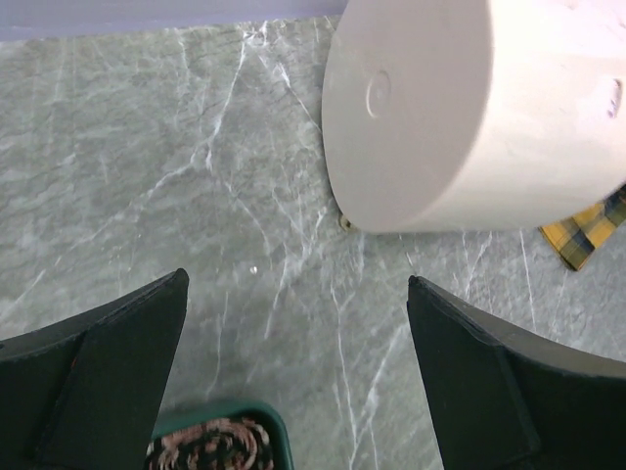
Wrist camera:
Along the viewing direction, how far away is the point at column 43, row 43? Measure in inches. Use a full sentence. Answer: The camera is separated from the point at column 43, row 43 by 13.9 inches.
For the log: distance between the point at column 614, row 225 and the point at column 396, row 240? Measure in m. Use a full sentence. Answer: distance from the point at column 614, row 225 to the point at column 396, row 240 is roughly 0.378 meters
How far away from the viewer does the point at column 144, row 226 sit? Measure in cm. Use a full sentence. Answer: The point at column 144, row 226 has a depth from the camera of 35.0 centimeters.
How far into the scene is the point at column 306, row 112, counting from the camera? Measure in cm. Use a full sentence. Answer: From where the picture was taken, the point at column 306, row 112 is about 44.5 centimeters away.
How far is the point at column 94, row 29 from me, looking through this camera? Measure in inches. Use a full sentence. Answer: In this image, the depth of the point at column 94, row 29 is roughly 14.7 inches.
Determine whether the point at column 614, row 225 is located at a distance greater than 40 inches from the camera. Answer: No.
